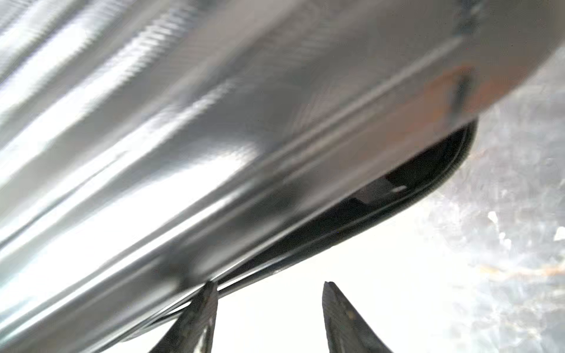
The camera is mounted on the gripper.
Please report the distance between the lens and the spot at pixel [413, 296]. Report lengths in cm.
Its depth is about 20.2 cm.

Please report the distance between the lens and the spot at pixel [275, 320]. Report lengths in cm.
Its depth is about 23.8 cm.

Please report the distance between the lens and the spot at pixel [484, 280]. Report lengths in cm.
Its depth is about 18.8 cm.

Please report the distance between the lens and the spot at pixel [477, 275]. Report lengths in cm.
Its depth is about 19.0 cm.

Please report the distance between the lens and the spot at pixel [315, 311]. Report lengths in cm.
Its depth is about 22.7 cm.

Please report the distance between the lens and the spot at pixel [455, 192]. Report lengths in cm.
Its depth is about 20.1 cm.

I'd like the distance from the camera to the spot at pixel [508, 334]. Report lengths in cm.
Close to 17.9 cm.

